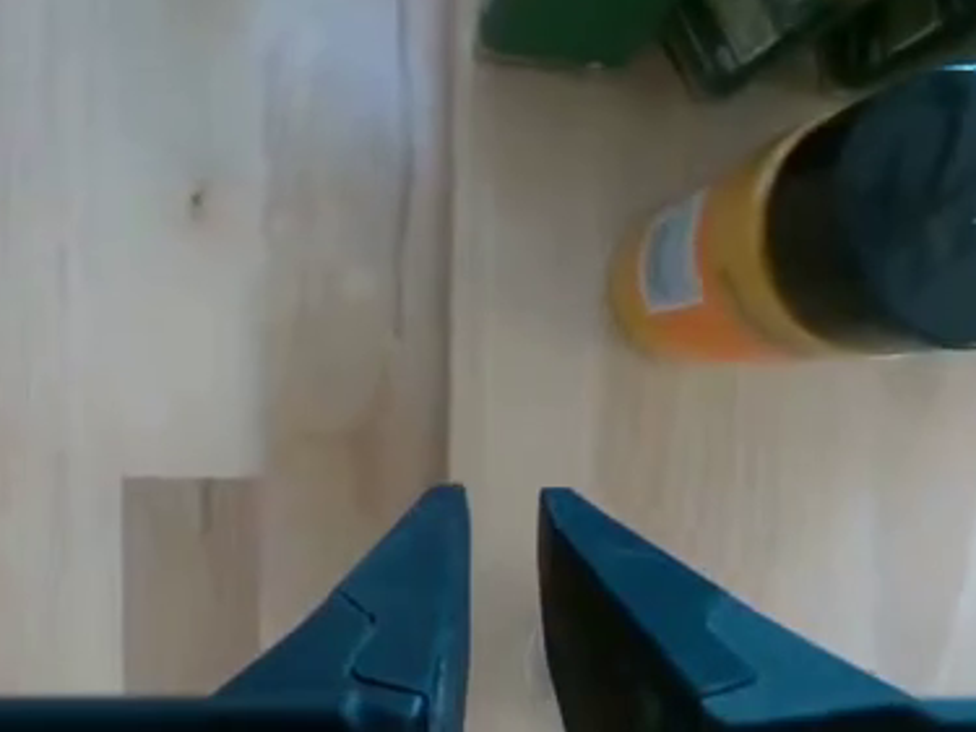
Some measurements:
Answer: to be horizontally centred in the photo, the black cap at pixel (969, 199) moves left.
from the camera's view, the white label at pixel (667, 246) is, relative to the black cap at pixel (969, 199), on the left.
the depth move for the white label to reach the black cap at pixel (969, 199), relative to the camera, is closer
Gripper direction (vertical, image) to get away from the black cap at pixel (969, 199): down.
